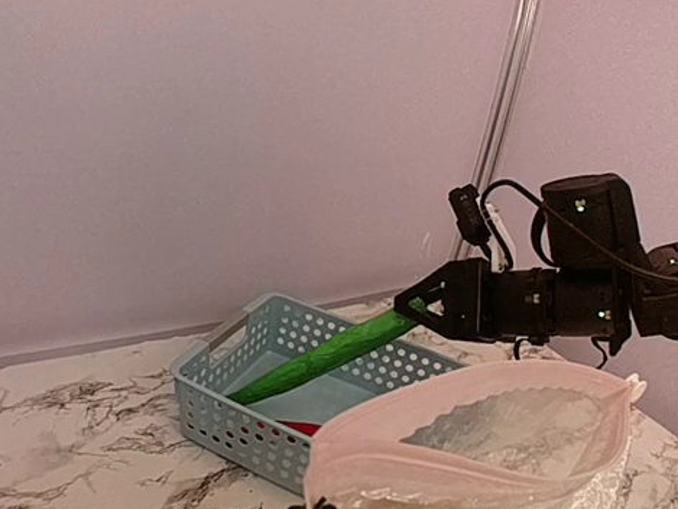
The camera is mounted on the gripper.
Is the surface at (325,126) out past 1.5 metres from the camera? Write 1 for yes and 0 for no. 0
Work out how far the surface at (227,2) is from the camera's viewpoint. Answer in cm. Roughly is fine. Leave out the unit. 50
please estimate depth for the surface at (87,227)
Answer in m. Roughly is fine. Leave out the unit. 0.51
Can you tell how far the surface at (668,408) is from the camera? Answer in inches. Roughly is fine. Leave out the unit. 26
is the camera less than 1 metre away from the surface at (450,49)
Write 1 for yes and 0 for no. 1
